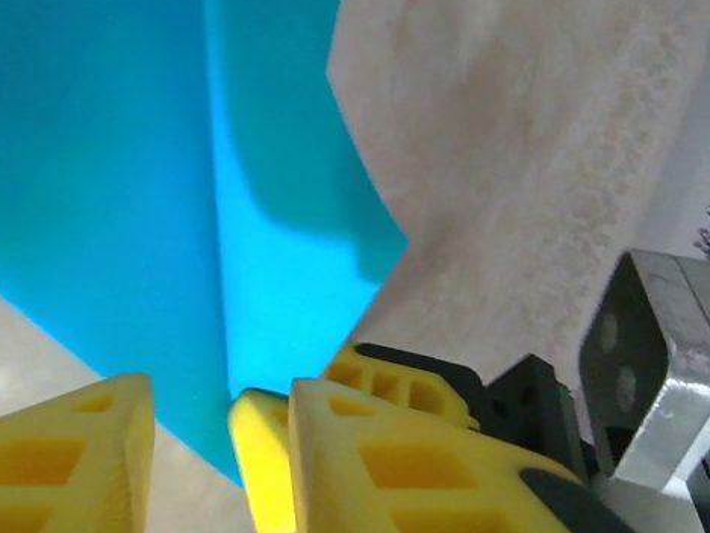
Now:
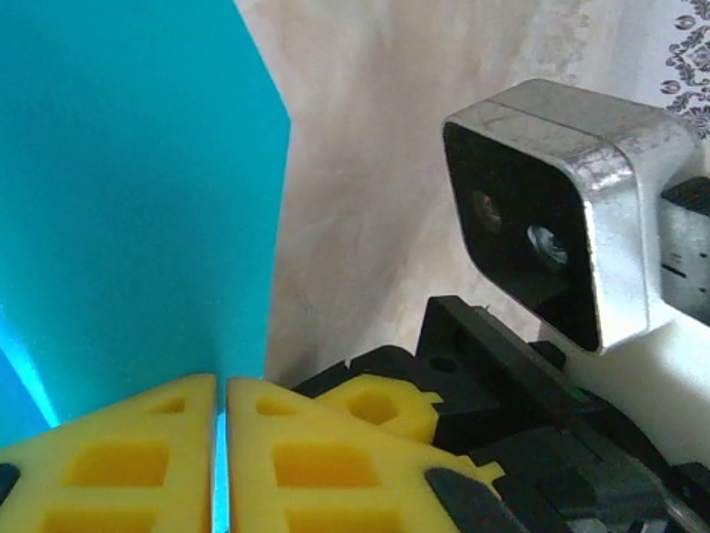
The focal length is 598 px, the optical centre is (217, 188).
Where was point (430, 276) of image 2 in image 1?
[462, 282]
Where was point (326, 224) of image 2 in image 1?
[396, 191]
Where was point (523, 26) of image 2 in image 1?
[574, 107]
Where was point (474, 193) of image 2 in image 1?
moved
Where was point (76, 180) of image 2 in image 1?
[278, 81]
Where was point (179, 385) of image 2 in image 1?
on the gripper
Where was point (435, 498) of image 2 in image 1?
on the gripper
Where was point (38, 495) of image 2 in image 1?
on the gripper
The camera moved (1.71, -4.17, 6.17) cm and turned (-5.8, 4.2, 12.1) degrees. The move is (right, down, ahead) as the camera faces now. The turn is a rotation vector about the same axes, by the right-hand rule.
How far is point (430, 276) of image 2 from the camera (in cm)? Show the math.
In image 1: (462, 282)
Lens distortion: small
Without the rotation = (462, 282) rotated by (5.8, -4.2, -12.1) degrees = (418, 173)
Shift in y = 173 − 276 = -103 px
Pixels from centre = 173 − 188 = -15 px
Depth = (focal length × move down − pixels from centre × move ahead) / shift = (598 × (-4.17) − (-15) × 6.17) / (-103) = (-2493.66 − (-92.55)) / (-103) = -2401.11 / (-103) = 23.3 cm
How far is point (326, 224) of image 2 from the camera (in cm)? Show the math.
In image 1: (396, 191)
Lens distortion: small
Without the rotation = (396, 191) rotated by (5.8, -4.2, -12.1) degrees = (341, 99)
Shift in y = 99 − 224 = -125 px
Pixels from centre = 99 − 188 = -89 px
Depth = (focal length × move down − pixels from centre × move ahead) / shift = (598 × (-4.17) − (-89) × 6.17) / (-125) = (-2493.66 − (-549.13)) / (-125) = -1944.53 / (-125) = 15.6 cm
